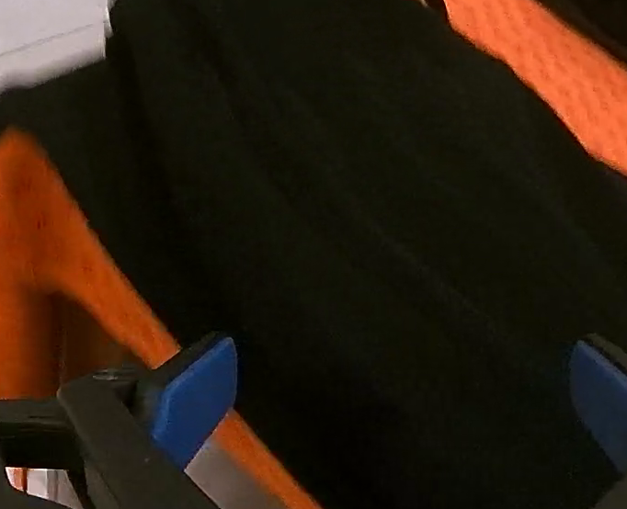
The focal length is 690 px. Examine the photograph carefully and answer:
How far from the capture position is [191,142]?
22.9cm

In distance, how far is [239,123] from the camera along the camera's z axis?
0.236 metres

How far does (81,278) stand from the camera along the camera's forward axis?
0.322 meters

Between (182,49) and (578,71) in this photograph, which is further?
(578,71)

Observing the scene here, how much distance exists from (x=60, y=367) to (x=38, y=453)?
0.348 meters

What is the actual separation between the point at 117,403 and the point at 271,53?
0.195 meters

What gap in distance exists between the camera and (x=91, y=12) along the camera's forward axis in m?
1.444

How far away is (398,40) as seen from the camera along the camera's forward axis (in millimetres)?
292

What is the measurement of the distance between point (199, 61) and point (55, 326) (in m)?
0.204

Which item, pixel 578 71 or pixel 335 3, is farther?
pixel 578 71

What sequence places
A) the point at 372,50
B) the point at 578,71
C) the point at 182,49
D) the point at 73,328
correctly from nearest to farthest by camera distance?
the point at 182,49 < the point at 372,50 < the point at 73,328 < the point at 578,71

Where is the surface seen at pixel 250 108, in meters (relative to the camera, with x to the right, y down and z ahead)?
(-0.023, -0.050, 0.238)

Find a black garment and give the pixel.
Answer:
(381, 200)

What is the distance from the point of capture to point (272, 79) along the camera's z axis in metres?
0.253

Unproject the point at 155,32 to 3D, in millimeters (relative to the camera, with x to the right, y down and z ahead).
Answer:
(-59, -79, 239)

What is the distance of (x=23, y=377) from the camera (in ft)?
1.280

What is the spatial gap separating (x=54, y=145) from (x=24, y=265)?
8.3 centimetres

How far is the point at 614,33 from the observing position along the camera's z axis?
1.609 feet
